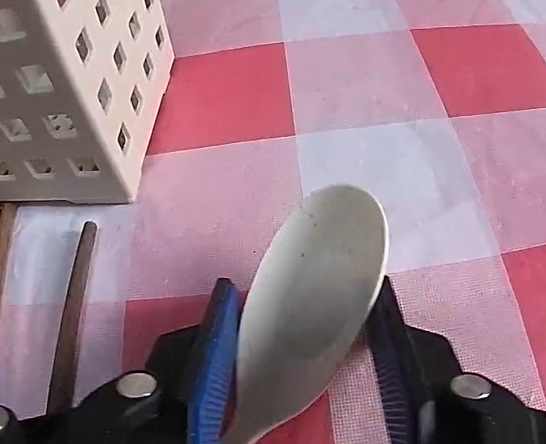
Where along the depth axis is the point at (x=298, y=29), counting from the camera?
21.1 cm.
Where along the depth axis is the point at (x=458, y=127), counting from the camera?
16.7 cm.
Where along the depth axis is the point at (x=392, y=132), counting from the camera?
16.9 cm.
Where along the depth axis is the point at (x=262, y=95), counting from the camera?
18.8 cm.
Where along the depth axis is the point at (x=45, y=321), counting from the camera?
14.2 cm.
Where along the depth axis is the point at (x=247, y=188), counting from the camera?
16.3 cm.
